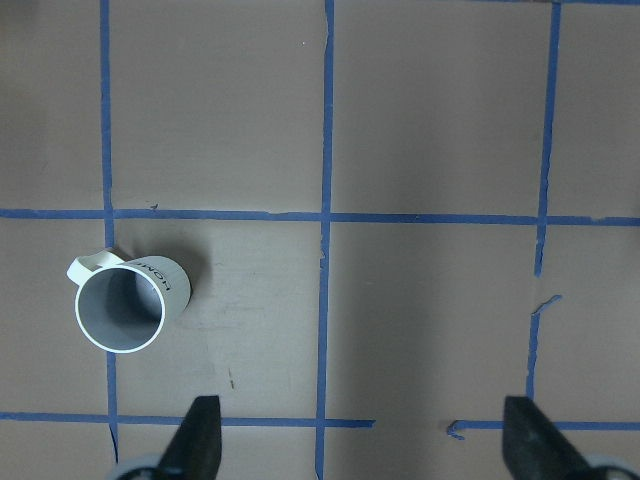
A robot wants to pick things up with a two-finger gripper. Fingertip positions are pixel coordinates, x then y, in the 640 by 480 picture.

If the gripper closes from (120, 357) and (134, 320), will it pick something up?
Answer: Yes

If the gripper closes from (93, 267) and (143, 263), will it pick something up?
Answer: No

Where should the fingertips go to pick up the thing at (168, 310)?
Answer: [[108, 242], [128, 288]]

